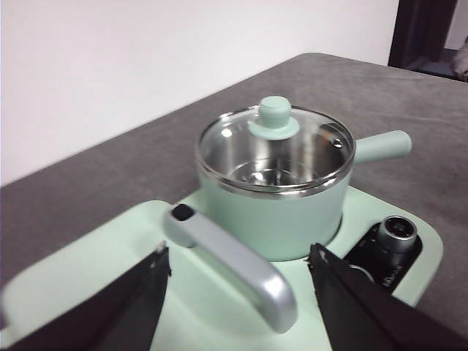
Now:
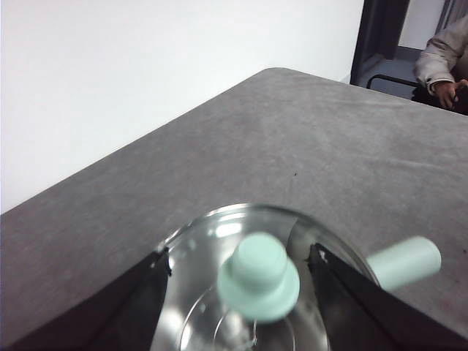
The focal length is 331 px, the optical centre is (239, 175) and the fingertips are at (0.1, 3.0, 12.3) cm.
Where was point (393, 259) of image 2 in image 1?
[373, 141]
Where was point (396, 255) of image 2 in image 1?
[376, 139]
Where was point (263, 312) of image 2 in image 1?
[276, 135]
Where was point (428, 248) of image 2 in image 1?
[402, 136]
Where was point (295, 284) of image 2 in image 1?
[297, 127]
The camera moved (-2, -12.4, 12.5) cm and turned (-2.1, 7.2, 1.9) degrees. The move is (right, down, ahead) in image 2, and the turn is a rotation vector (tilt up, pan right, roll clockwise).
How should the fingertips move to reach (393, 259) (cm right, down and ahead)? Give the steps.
Same point in image 1: (373, 141)
Lens distortion: small
Corrected for the turn = (373, 141) rotated by (2.1, -7.2, -1.9) degrees = (326, 127)
Disparity in y = 127 - 259 = -132 px
Pixels from centre = 127 - 175 = -48 px
Depth = (focal length · move down - pixels from centre · move ahead) / disparity = (331 · (-12.4) - (-48) · 12.5) / (-132) = (-4104.4 - (-600)) / (-132) = -3504.4 / (-132) = 26.5 cm
Right of the camera ≈ 12.2 cm
Down from the camera ≈ 6.6 cm
From the fingertips = (right, down, depth) - fingertips = (12.2, 6.6, 26.5) - (0.1, 3.0, 12.3) = (12.1, 3.6, 14.2) cm
Between the fingers? no
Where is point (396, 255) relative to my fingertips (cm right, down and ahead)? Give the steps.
Same point in image 1: (376, 139)
Lens distortion: small
Corrected for the turn = (376, 139) rotated by (2.1, -7.2, -1.9) degrees = (329, 125)
Disparity in y = 125 - 255 = -130 px
Pixels from centre = 125 - 175 = -50 px
Depth = (focal length · move down - pixels from centre · move ahead) / disparity = (331 · (-12.4) - (-50) · 12.5) / (-130) = (-4104.4 - (-625)) / (-130) = -3479.4 / (-130) = 26.8 cm
Right of the camera = (x - centre x) · depth / focal length = (396 - 239) · 26.8 / 331 = 12.7 cm
Down from the camera = (y - centre y) · depth / focal length = (255 - 175) · 26.8 / 331 = 6.5 cm
From the fingertips = (right, down, depth) - fingertips = (12.7, 6.5, 26.8) - (0.1, 3.0, 12.3) = (12.6, 3.5, 14.5) cm
Between the fingers? no
